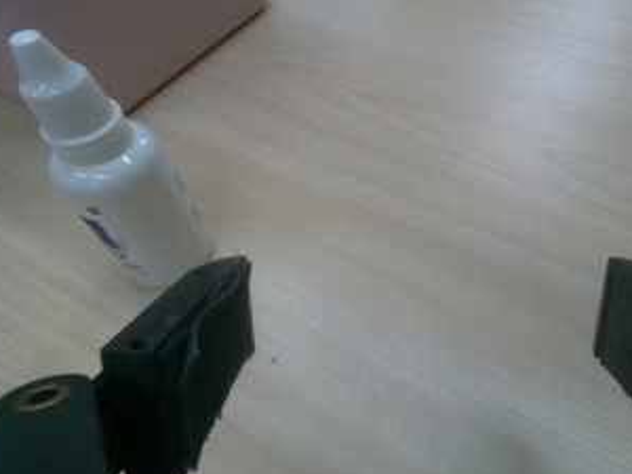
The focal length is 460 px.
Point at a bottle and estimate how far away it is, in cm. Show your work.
Pixel: (114, 175)
Edge pixels: (60, 188), (140, 123)
Size in the image = √((140 − 60)² + (188 − 123)²) = 103 px
Actual size ≈ 2.8 cm
Distance = focal length × actual size ÷ size in the image = 460 × 2.8 ÷ 103 = 12.5 cm
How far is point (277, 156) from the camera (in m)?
0.203
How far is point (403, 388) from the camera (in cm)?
14.2
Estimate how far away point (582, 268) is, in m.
0.171
